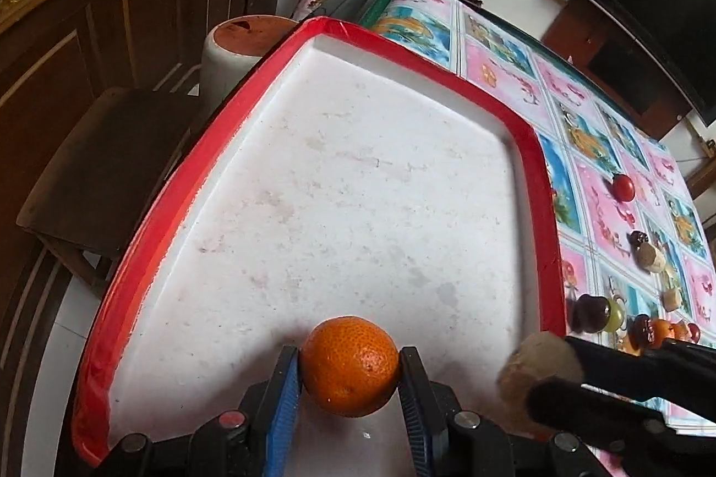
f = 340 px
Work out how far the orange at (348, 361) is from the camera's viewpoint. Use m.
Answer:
0.103 m
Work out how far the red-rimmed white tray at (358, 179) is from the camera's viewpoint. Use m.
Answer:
0.186 m
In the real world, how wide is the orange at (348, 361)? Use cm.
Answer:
3.3 cm
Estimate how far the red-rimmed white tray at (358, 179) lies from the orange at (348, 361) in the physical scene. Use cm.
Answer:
11.4 cm
